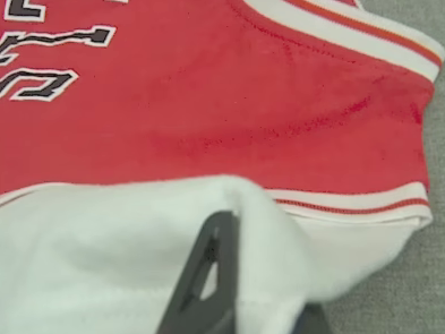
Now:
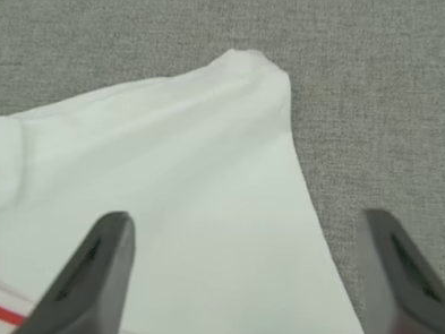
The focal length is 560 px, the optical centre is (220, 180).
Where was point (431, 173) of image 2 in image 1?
out of view
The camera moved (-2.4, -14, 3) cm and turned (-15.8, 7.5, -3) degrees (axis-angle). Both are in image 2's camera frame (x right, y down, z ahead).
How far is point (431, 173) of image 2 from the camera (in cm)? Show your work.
Match in image 1: out of view, so can't triangulate
Estimated depth ~ 19.4 cm
